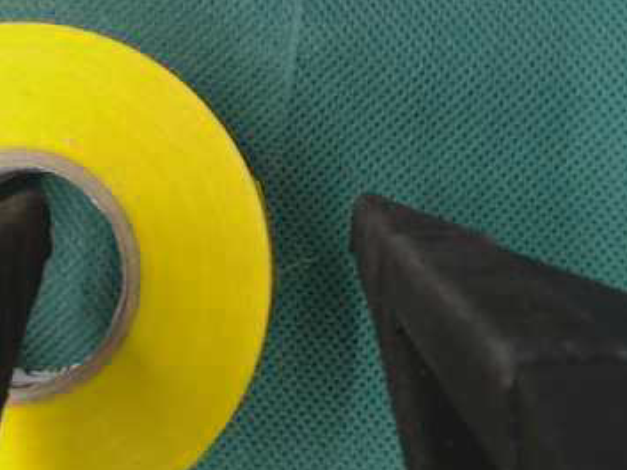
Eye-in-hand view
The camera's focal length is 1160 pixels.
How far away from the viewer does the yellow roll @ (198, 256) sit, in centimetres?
It's about 16.3cm away.
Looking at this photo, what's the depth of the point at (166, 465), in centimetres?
Depth: 16.2cm.
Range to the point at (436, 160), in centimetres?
The depth is 18.5cm.
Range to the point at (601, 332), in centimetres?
It's roughly 10.0cm from the lens.
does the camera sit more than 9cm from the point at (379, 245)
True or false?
true
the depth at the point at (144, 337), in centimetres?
The camera is 16.2cm from the point at (144, 337).
